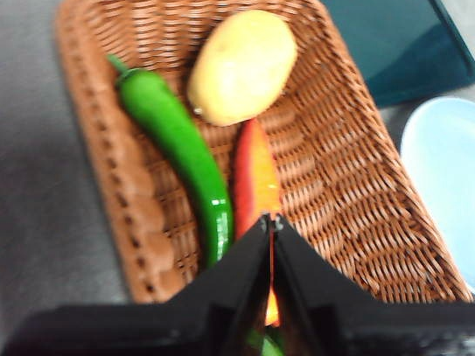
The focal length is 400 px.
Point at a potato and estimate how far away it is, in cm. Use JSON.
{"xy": [242, 65], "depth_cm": 25.3}
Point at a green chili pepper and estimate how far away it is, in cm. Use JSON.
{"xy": [183, 154], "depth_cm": 24.5}
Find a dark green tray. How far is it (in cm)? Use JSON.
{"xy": [406, 33], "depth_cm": 44.4}
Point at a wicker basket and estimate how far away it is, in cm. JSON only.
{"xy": [352, 172], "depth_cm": 30.1}
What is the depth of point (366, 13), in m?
0.429
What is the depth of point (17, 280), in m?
0.218
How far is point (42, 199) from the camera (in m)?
0.238
